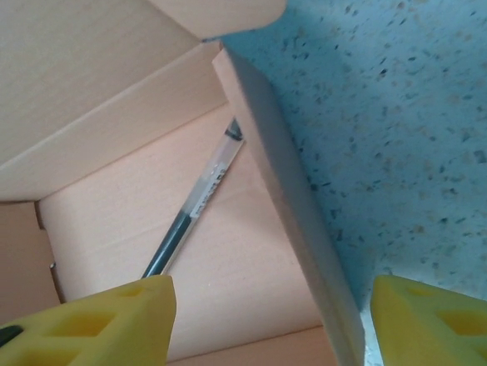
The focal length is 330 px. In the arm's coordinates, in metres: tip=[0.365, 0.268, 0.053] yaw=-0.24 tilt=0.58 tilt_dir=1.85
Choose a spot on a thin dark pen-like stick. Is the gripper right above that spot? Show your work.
Thin dark pen-like stick: at (190, 213)
Where the gripper would land: (302, 259)
Gap right in the image ≈ -0.052 m
Gap up in the image ≈ 0.017 m
Image right, in the arm's axes = (cos(yaw), sin(yaw)) = (cos(-0.24), sin(-0.24)) = (0.971, -0.238)
Image up, in the arm's axes = (-sin(yaw), cos(yaw)) = (0.238, 0.971)
Move = gap right * image right + gap up * image up = -0.052 * (0.971, -0.238) + 0.017 * (0.238, 0.971) = (-0.046, 0.029) m
Target = tip + move = (0.365, 0.268) + (-0.046, 0.029) = (0.319, 0.297) m
Distance to move = sqrt((-0.046)^2 + 0.029^2) = 0.054 m
Lined up (within 0.02 m)? 0.054 >= 0.02, so no
